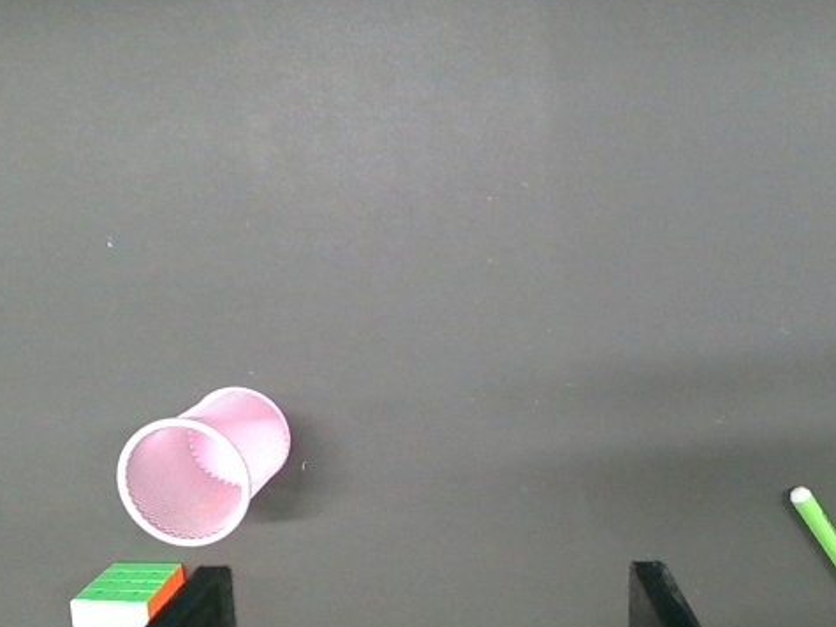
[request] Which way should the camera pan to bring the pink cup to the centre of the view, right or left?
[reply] left
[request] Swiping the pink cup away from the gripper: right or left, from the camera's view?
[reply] left
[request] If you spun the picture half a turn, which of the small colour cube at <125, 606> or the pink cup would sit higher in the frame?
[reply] the small colour cube
